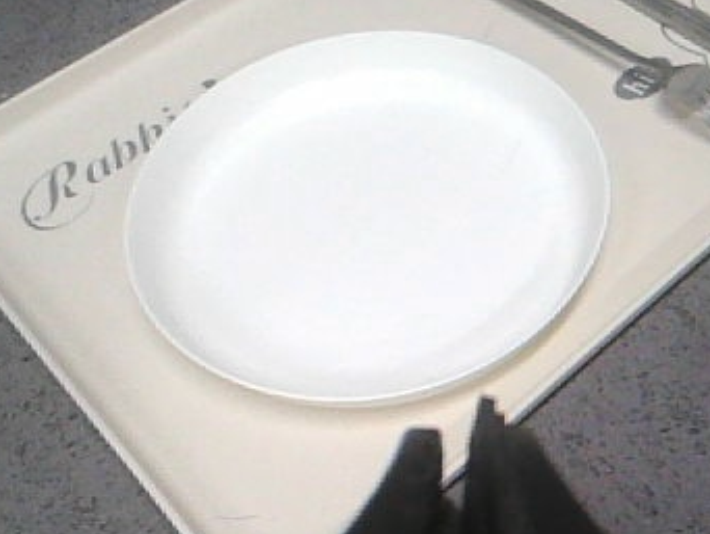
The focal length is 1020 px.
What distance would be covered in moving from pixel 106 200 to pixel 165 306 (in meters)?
0.076

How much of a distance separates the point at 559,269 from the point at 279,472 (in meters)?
0.124

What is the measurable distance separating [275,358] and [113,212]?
0.107 meters

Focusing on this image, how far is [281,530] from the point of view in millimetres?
331

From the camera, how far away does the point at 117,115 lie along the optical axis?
1.526 feet

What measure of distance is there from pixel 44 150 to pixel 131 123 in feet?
0.124

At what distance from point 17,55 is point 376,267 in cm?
22.5

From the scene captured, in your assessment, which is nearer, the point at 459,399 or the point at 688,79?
the point at 459,399

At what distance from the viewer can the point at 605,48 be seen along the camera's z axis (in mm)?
443

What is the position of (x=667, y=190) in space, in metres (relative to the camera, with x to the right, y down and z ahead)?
(0.122, -0.030, 0.389)

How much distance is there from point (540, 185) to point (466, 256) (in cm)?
4.5

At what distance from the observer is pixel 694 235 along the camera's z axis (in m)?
0.375

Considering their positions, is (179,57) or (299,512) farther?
(179,57)

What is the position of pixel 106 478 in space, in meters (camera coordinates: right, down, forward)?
(-0.082, 0.071, 0.356)

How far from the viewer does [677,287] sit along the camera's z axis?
363mm

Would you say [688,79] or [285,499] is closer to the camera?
[285,499]

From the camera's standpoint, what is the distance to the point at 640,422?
333 mm

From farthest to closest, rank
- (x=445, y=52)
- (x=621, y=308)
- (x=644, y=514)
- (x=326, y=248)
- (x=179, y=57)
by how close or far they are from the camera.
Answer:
(x=179, y=57) > (x=445, y=52) > (x=326, y=248) > (x=621, y=308) > (x=644, y=514)

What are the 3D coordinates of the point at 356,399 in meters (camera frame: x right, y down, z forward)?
(0.000, 0.045, 0.346)

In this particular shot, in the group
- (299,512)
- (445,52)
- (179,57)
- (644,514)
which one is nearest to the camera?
(644,514)

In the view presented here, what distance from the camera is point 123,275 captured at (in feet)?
1.337

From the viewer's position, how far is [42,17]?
0.520 metres

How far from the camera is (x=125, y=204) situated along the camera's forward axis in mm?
431
